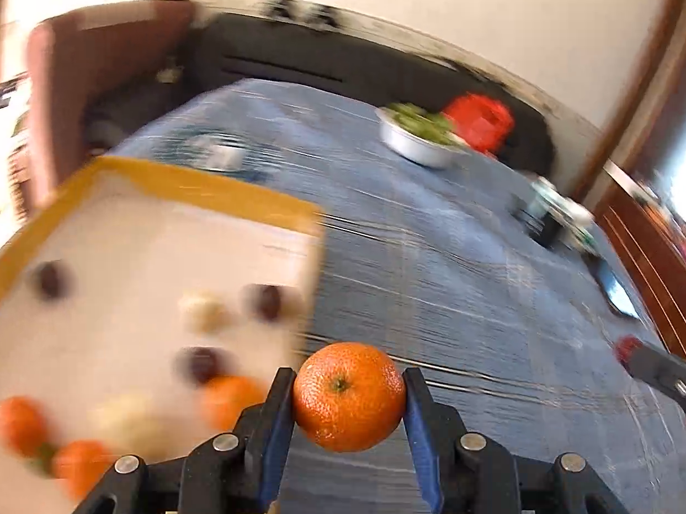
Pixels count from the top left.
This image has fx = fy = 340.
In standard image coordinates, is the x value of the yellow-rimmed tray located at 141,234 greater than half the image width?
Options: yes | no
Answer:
no
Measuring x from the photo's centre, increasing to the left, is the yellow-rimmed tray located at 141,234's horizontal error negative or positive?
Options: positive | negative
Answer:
positive
